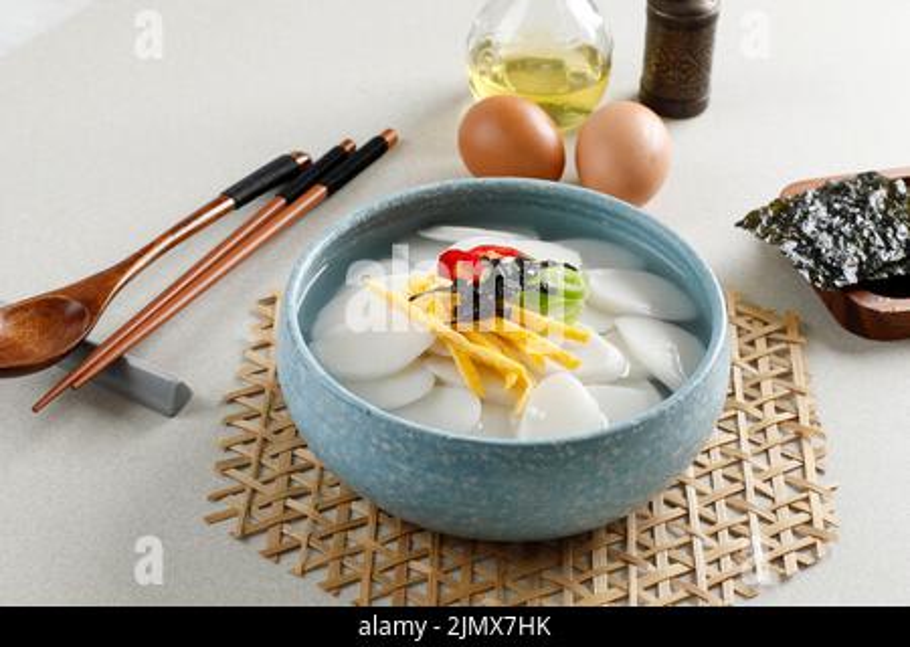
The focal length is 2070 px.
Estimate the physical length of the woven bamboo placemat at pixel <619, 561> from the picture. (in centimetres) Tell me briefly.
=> I'd say 24.7 cm.
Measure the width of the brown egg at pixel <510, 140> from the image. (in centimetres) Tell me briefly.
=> Roughly 3.8 cm.
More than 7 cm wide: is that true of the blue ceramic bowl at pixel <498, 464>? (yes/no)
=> yes
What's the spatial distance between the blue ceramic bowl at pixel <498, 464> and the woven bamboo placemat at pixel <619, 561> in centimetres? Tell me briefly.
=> Somewhere around 8.4 cm.
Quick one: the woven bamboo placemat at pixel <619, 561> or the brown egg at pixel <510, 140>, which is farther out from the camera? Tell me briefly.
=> The brown egg is the more distant one.
